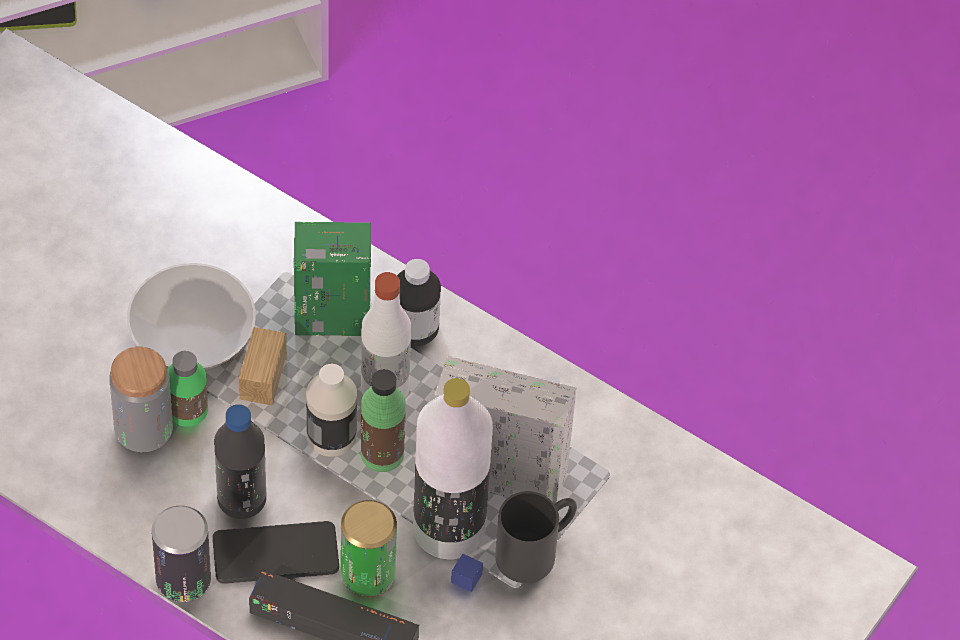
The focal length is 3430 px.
### Give me the depth of pixel (x=19, y=203). I need it in centimeters. Roughly is fine. Say it as you would aloud.
Four hundred forty-one centimetres.

### How far does the phone seen at (x=275, y=551) lie from the point of view of this shot? I need it in centimeters. Roughly is fine. Say it as you would aloud.
Four hundred twelve centimetres.

### Depth of pixel (x=715, y=438) from the viewer? I need it in centimeters. Roughly is fine. Say it as you would aloud.
Five hundred two centimetres.

### What is the distance between the phone seen at (x=275, y=551) and the bottle seen at (x=383, y=423), measured point to point? I need it in centimeters. Roughly is fine. Say it as you would aloud.
Twenty centimetres.

### How much further from the camera does pixel (x=925, y=247) appear to be than pixel (x=324, y=351)? I need it in centimeters. Roughly is fine. Say it as you would aloud.
Ninety-three centimetres.

